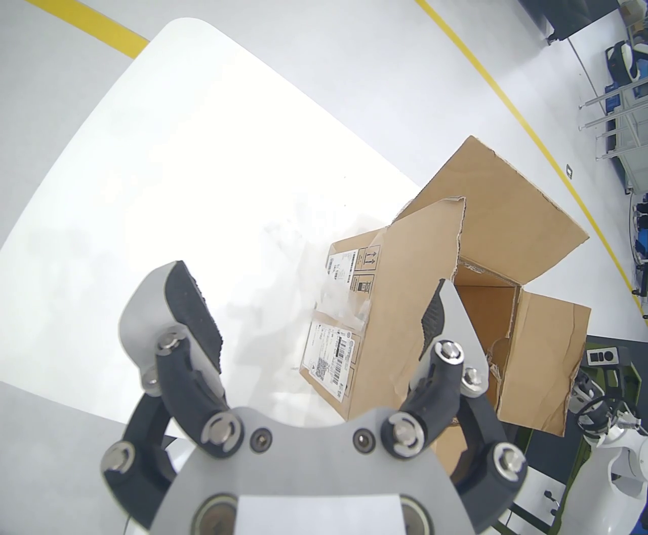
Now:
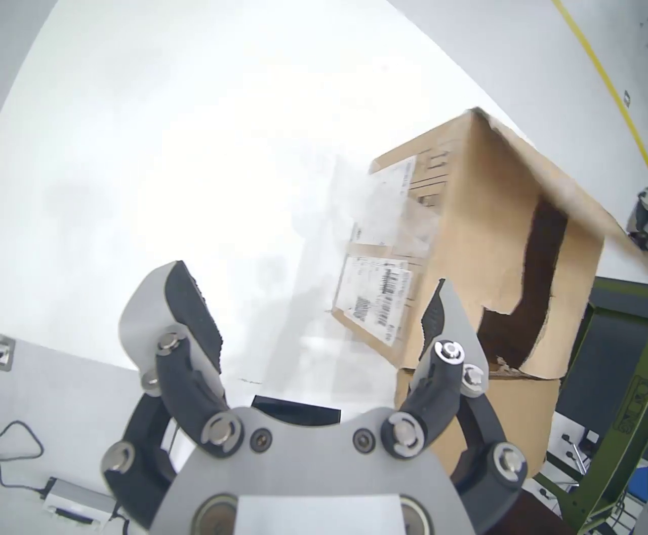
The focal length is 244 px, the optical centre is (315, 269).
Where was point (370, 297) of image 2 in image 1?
[327, 359]
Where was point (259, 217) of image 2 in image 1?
[240, 288]
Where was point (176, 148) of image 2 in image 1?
[176, 234]
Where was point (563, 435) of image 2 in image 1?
[545, 492]
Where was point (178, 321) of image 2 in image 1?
on the gripper
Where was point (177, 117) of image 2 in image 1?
[180, 211]
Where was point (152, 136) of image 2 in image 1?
[158, 225]
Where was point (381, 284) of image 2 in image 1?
[335, 348]
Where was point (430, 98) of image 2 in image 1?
[379, 196]
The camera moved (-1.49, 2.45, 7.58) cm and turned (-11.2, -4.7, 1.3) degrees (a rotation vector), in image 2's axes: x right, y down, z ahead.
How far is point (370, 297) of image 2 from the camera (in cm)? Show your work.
Match in image 1: (327, 359)
Lens distortion: small
Corrected for the turn = (327, 359) rotated by (11.2, 4.7, -1.3) degrees = (348, 308)
Shift in x = 348 - 370 = -22 px
Pixels from centre = 348 - 315 = 33 px
Depth = (focal length × move right - pixels from centre × move ahead) / shift = (244 × (-1.49) - 33 × 7.58) / (-22) = (-363.56 - 250.14) / (-22) = -613.7 / (-22) = 27.9 cm
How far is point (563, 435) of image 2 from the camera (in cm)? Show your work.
Match in image 1: (545, 492)
Lens distortion: too large to triangulate
Depth ≈ 201.8 cm
